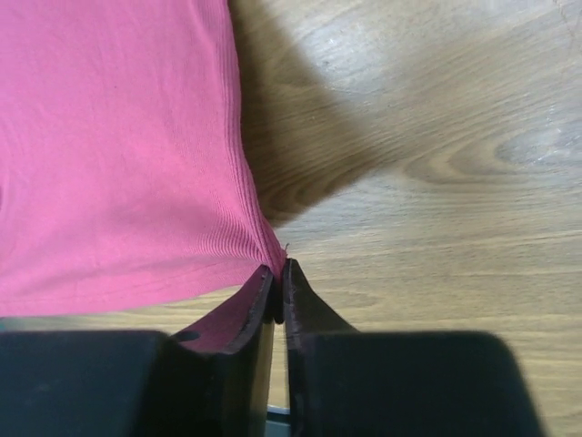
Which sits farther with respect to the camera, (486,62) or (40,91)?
(40,91)

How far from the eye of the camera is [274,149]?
0.694 feet

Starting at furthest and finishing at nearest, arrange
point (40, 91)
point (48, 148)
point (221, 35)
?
point (48, 148) → point (40, 91) → point (221, 35)

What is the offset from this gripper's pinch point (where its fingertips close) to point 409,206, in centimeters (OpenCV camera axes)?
(6.7, -2.7, 4.2)

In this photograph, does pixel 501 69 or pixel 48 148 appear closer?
pixel 501 69

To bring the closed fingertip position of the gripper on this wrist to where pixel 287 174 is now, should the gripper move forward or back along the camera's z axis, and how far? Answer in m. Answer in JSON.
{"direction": "forward", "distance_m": 0.066}

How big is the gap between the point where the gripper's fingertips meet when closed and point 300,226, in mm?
80

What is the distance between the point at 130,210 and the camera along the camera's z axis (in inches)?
10.47

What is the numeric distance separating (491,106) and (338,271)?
0.12m

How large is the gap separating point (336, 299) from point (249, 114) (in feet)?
0.43

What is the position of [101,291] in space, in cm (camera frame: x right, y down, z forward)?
(-17.7, 6.6, 33.1)

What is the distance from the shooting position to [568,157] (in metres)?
0.15

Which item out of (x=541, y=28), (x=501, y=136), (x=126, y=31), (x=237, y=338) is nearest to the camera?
(x=237, y=338)

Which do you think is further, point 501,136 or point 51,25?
point 51,25

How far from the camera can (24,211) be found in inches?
13.13

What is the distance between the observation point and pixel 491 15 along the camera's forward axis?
0.466ft

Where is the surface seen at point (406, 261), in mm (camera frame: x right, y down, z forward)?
(65, 23, 206)

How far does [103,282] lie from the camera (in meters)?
0.32

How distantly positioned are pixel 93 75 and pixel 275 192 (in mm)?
149

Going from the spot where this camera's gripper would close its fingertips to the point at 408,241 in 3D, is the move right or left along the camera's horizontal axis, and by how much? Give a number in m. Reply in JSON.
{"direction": "right", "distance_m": 0.070}

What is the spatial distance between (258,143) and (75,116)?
0.15 metres

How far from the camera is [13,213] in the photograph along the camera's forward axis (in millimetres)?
336

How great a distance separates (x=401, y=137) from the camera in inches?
6.98

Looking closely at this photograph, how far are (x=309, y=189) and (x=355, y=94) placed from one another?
60 mm

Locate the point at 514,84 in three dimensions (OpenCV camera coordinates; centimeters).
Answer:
(9.2, -5.7, 14.8)

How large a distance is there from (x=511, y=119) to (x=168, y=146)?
190 millimetres

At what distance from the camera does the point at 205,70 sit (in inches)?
7.83
